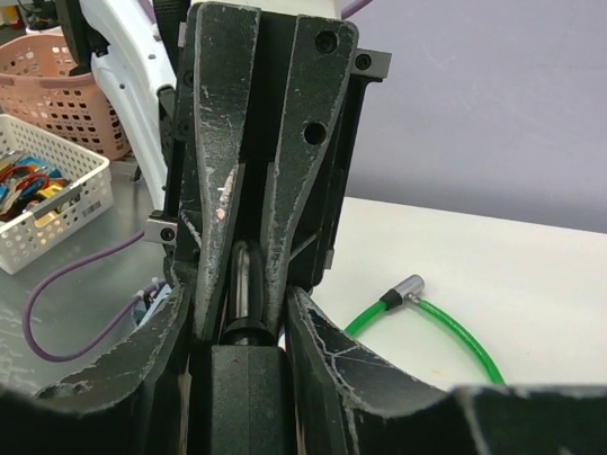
Pixel (404, 86) is at a depth of 67.2 centimeters.
Of pixel (90, 320) and pixel (282, 400), the one sitting further away is pixel (90, 320).
Pixel (410, 232) is at a depth of 69.3 centimeters.
As far as I can tell, pixel (169, 433) is 7.5 centimeters from the camera.
